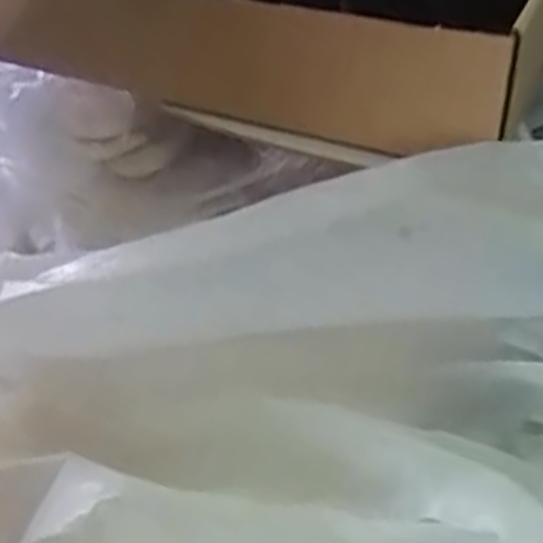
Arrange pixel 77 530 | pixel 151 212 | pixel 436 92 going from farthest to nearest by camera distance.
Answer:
1. pixel 151 212
2. pixel 436 92
3. pixel 77 530

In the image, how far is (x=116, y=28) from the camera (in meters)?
0.500

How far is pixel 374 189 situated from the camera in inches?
15.77

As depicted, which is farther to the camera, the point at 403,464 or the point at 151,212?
the point at 151,212

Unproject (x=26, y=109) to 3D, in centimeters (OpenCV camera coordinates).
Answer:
(-15.3, -10.3, 56.8)

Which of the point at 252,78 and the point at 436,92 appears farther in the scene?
the point at 252,78

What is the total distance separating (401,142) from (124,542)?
25.9 centimetres

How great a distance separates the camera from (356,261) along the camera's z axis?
1.278ft

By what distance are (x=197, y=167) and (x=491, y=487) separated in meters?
0.301

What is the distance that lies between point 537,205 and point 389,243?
9.0 centimetres

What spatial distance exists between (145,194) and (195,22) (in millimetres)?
124

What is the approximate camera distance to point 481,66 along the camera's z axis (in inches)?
16.34

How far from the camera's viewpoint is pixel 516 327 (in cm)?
39.4

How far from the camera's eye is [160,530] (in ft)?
1.023

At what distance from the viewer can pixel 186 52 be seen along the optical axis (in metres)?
0.491

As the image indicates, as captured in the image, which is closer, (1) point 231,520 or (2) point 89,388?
(1) point 231,520

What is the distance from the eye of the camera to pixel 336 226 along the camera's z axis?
391mm

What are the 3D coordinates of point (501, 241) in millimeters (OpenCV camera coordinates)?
(107, -14, 402)

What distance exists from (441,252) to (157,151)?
0.240 meters

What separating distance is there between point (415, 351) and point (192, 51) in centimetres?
21.4

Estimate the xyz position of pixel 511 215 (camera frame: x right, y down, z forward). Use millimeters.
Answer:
(115, -27, 412)

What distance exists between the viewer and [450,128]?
45.2cm

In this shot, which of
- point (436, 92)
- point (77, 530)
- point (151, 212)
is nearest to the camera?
point (77, 530)
